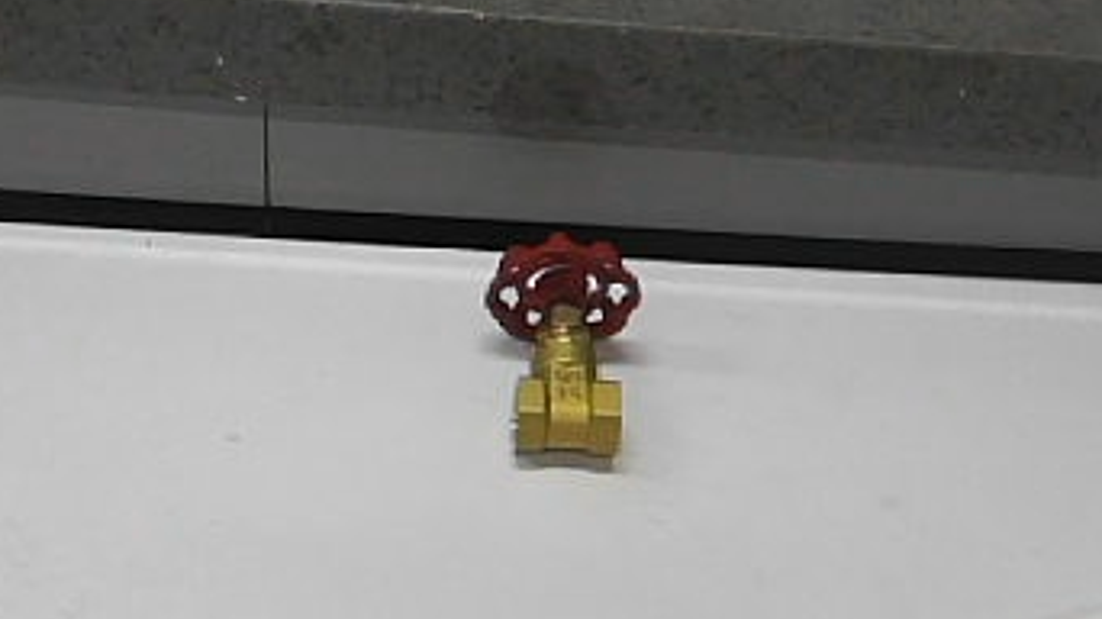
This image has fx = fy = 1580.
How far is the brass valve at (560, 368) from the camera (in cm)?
54.1
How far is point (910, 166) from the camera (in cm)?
58.5
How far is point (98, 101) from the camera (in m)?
0.559
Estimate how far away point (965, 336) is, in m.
0.584
